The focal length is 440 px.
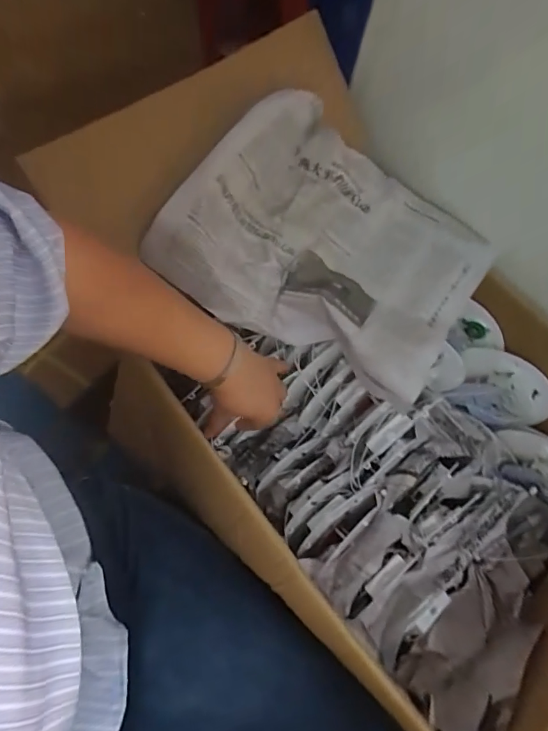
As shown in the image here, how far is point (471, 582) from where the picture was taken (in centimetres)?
55.5

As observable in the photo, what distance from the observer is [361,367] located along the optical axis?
462mm

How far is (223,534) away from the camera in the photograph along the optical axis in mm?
447

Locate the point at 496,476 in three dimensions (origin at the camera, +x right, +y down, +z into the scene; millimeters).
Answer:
(297, 148, 584)

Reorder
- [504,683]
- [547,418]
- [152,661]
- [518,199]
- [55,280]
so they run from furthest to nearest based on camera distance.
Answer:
1. [547,418]
2. [518,199]
3. [504,683]
4. [152,661]
5. [55,280]

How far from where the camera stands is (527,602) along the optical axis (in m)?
0.505

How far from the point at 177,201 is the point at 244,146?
0.095 meters

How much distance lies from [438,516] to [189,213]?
0.479m

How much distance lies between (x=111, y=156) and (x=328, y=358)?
32.6 cm

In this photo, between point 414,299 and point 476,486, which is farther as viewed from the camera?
point 476,486

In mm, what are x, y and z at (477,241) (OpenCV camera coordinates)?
(233, -141, 500)

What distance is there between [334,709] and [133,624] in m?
0.201

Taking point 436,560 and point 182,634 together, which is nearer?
point 182,634

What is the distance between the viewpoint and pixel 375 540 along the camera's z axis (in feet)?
1.771

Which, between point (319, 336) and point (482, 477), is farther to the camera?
point (482, 477)

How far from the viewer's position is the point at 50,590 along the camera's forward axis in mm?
185

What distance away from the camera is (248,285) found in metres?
0.456

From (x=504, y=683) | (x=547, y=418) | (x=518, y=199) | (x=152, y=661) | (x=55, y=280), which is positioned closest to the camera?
(x=55, y=280)

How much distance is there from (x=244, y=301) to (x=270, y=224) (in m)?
0.090

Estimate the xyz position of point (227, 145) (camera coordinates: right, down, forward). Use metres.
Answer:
(-0.046, -0.215, 0.427)

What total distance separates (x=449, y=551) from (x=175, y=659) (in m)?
0.347

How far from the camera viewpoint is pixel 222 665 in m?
0.380

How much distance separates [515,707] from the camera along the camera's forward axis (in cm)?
38.9
